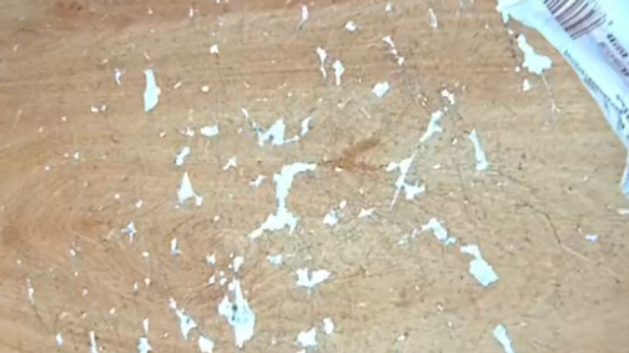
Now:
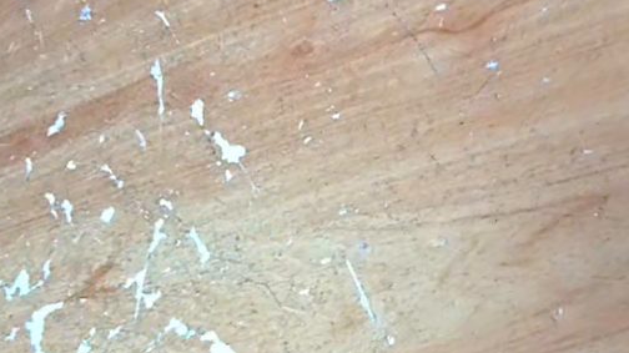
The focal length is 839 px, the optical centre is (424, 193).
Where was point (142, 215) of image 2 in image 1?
[420, 100]
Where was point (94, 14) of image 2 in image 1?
out of view
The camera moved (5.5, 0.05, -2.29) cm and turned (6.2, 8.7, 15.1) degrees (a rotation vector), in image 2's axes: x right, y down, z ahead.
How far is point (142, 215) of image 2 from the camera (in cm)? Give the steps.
Match in image 1: (420, 100)
Lens distortion: small
Without the rotation = (420, 100) rotated by (-6.2, -8.7, -15.1) degrees = (281, 211)
Shift in x = 281 - 142 = 139 px
Pixels from centre = 281 - 424 = -143 px
Depth = (focal length * move right - pixels from centre * move ahead) / shift = (839 * 5.5 - (-143) * (-2.29)) / 139 = (4614.5 - 327.47) / 139 = 4287.03 / 139 = 30.8 cm
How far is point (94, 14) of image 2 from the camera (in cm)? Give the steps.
Match in image 1: out of view, so can't triangulate
Depth by eye: about 33.6 cm
